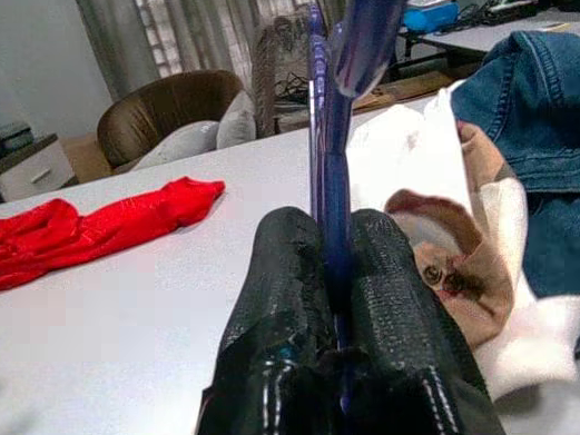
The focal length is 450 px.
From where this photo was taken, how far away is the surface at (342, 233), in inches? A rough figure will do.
3 in

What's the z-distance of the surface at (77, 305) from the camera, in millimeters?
466 mm

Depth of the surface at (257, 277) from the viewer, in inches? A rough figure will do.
3 in

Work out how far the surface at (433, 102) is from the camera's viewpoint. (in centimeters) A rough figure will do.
35 cm

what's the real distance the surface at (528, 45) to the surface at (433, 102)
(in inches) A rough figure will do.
3 in

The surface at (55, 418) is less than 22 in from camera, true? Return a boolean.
true

